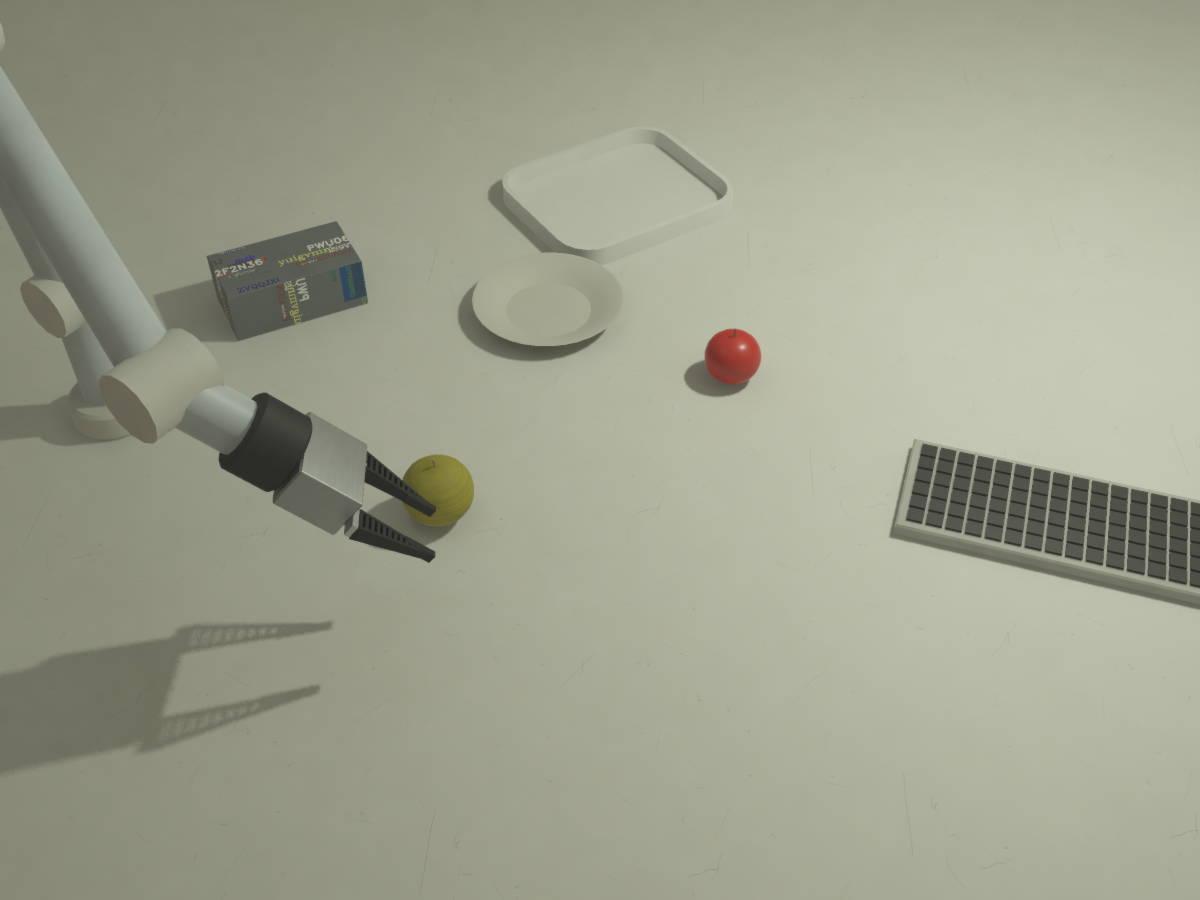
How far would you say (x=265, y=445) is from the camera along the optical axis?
1032 millimetres

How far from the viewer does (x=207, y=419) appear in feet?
3.35

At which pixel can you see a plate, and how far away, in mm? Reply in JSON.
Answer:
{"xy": [548, 299], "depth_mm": 1549}

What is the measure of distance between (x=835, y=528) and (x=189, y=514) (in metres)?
0.65

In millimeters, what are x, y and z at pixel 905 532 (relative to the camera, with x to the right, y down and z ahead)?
(300, 81, 1281)

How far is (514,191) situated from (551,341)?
0.33 metres

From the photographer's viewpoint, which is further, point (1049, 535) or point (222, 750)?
point (1049, 535)

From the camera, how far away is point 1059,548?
1.25 meters

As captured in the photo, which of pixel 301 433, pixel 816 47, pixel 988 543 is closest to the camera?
pixel 301 433

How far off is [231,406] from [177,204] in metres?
0.77

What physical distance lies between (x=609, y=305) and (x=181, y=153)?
684mm

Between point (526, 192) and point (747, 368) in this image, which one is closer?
point (747, 368)

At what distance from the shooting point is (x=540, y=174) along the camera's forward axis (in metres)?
1.74

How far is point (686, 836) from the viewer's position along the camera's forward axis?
41.52 inches

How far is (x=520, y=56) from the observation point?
1.98m

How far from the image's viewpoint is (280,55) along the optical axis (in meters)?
1.98

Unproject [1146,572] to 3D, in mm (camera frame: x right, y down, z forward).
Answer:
(518, 116, 1235)

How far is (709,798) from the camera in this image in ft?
3.54
